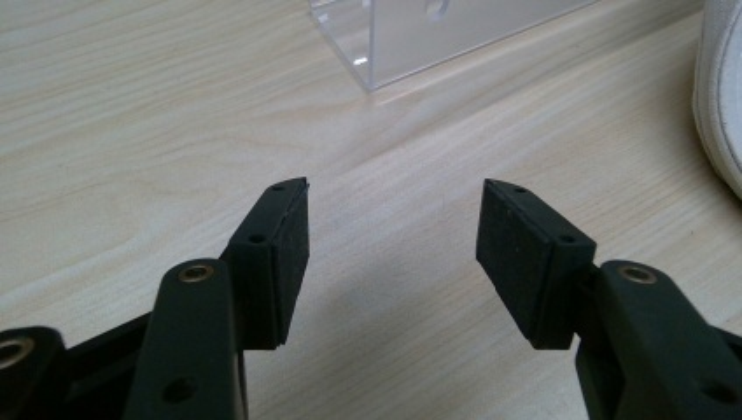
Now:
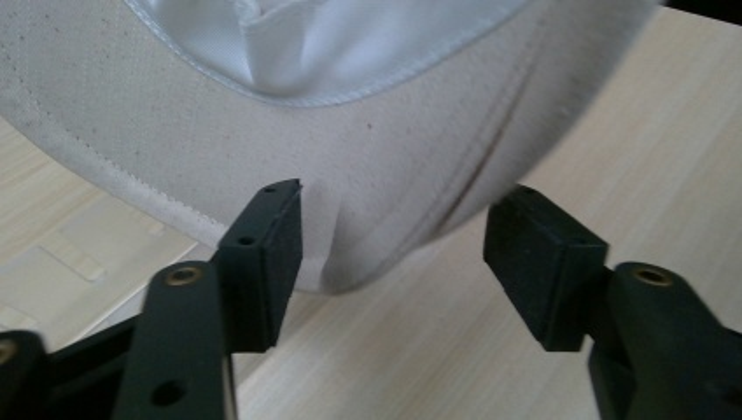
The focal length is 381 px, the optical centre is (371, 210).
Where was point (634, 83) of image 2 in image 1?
out of view
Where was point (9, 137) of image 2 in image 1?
out of view
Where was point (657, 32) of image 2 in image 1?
out of view
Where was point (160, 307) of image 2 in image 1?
on the gripper
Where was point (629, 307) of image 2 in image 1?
on the gripper
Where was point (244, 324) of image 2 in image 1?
on the gripper
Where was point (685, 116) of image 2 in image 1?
out of view
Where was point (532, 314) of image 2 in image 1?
on the gripper
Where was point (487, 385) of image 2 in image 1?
out of view
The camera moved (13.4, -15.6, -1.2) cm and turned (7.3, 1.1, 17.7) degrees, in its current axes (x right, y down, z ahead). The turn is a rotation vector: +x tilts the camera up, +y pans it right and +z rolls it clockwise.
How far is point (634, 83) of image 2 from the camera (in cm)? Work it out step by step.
Match in image 1: out of view, so can't triangulate
Depth ≈ 28.4 cm
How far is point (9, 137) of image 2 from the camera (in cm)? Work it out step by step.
Match in image 1: out of view, so can't triangulate
Depth ≈ 33.9 cm
